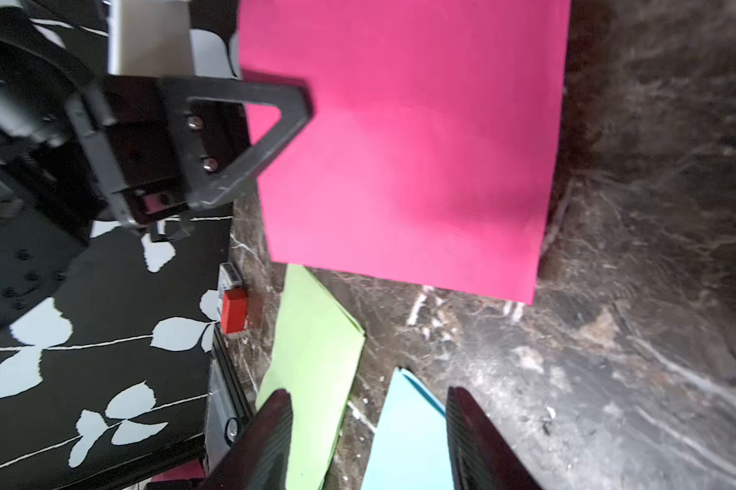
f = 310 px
### In the tool frame, what's the up-or-down component of the offset to the magenta sheet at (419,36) from the tool axis? Report lengths in cm.
9.7 centimetres up

### Operator check: the magenta sheet left or right of TCP?
right

### If the hand keeps moving straight where it points, how far until the fingertips are level with the small red block? Report lengths in cm.
29.9 centimetres

